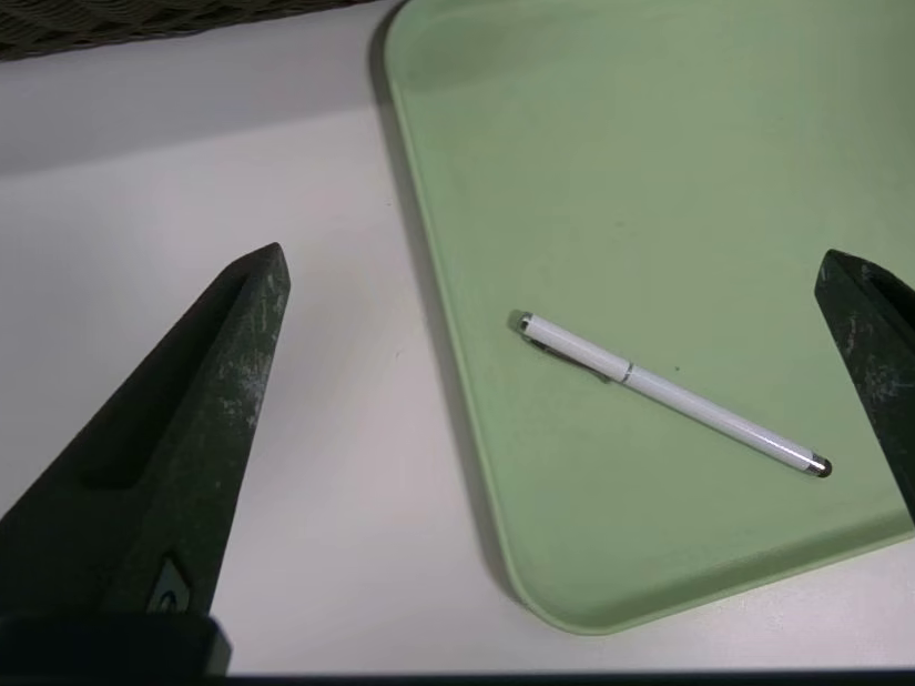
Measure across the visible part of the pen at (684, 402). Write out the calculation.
Real span ~ 14.0 cm
Edge pixels: (515, 320), (830, 474)
Span in pixels = sqrt((830 - 515)**2 + (474 - 320)**2) = 351 px
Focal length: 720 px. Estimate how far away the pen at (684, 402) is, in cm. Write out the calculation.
Distance from the camera = focal length * real span / span in pixels = 720 * 14.0 / 351 = 28.7 cm
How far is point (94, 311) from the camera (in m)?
0.27
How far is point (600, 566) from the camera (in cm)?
27.3
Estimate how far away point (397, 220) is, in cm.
29.4
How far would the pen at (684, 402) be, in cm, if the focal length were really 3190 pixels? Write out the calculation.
Distance from the camera = focal length * real span / span in pixels = 3190 * 14.0 / 351 = 127.2 cm
